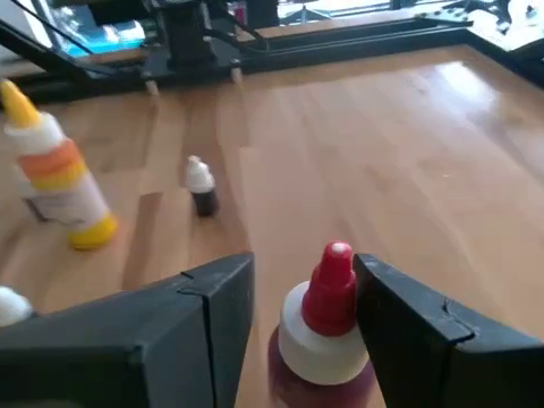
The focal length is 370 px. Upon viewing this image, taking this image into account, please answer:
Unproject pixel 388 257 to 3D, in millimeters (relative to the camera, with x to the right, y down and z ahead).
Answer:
(70, 33, 223)

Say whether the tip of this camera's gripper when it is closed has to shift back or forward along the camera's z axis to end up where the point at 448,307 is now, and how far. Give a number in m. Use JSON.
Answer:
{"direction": "back", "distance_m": 0.038}

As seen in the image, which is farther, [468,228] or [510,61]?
[510,61]

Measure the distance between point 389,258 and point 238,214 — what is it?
4.11 inches

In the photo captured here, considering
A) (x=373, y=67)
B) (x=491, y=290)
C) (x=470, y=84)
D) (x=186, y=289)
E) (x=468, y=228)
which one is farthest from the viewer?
(x=373, y=67)

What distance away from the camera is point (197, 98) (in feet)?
1.264

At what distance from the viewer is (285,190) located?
0.272 meters

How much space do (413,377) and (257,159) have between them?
0.246 meters

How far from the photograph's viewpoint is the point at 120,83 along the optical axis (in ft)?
1.351

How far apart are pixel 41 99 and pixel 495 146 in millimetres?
454

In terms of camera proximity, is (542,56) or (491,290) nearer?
(491,290)

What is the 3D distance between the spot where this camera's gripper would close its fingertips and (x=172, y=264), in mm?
144

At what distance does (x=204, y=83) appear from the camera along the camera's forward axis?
0.409m

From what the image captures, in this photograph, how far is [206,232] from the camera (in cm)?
24.8

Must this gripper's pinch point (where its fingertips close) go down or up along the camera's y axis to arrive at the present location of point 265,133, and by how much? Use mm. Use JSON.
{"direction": "up", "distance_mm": 82}

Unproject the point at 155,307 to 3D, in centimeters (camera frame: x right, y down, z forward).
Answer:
(-1.8, 1.6, 5.5)

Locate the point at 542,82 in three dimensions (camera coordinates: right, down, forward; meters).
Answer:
(0.267, -0.121, 0.359)

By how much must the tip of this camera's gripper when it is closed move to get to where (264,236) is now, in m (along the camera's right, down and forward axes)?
(-0.016, 0.002, 0.134)

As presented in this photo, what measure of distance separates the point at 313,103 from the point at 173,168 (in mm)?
150

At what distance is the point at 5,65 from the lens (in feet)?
1.495

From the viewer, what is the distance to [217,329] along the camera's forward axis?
2.58 inches

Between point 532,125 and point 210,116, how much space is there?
0.285 meters

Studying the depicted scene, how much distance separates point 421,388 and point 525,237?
20.6cm

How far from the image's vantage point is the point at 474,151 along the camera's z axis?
0.289m

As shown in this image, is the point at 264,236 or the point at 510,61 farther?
the point at 510,61

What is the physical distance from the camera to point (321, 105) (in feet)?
1.170

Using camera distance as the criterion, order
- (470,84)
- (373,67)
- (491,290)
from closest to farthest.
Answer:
(491,290) < (470,84) < (373,67)
